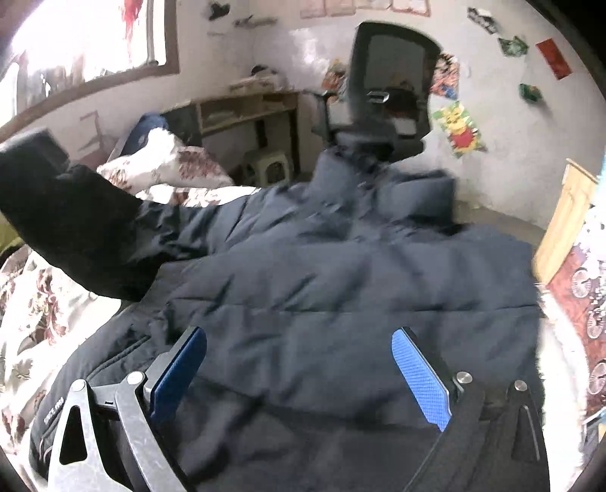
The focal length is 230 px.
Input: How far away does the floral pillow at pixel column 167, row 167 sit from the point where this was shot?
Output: ~0.527 m
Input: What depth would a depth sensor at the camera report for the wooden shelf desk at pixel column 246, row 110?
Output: ~0.972 m
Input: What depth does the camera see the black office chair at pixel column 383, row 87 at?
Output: ~0.635 m
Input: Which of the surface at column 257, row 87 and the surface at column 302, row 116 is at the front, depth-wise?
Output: the surface at column 257, row 87
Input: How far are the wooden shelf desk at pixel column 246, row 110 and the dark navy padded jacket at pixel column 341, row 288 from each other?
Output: ~1.146 m
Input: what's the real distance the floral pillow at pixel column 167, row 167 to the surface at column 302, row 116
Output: ~1.364 m
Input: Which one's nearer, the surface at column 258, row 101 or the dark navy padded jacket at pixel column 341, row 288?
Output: the dark navy padded jacket at pixel column 341, row 288
